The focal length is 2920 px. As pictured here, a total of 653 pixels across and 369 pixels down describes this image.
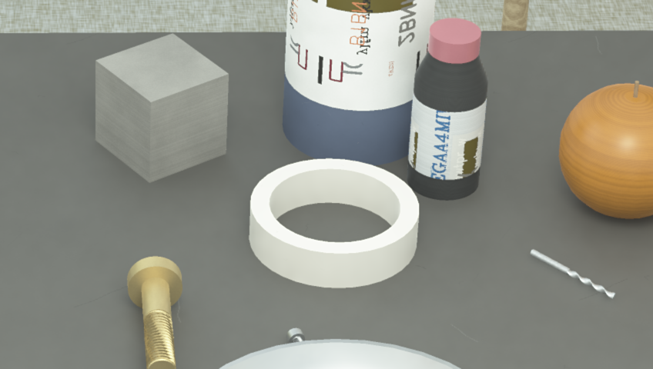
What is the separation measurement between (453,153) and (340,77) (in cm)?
8.1

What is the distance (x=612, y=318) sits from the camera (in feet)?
5.387

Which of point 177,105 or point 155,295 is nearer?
point 155,295

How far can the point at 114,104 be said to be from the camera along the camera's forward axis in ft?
5.702

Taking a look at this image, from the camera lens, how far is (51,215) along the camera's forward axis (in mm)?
1701

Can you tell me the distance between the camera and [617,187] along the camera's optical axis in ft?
5.530

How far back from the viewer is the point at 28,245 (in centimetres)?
167.5

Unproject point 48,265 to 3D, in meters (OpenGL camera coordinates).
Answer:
(-0.158, -0.046, -1.659)

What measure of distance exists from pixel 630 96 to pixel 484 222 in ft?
0.371

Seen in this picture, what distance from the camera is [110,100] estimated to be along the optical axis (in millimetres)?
1740

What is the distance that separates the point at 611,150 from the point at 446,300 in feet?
0.437

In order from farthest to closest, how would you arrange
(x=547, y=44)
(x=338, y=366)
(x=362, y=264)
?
1. (x=547, y=44)
2. (x=362, y=264)
3. (x=338, y=366)

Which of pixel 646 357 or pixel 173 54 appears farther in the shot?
pixel 173 54

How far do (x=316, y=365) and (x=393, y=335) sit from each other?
0.290 ft

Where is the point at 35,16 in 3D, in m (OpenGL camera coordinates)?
(-0.328, 0.189, -3.278)

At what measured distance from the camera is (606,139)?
66.24 inches

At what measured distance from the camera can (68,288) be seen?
1.641 metres
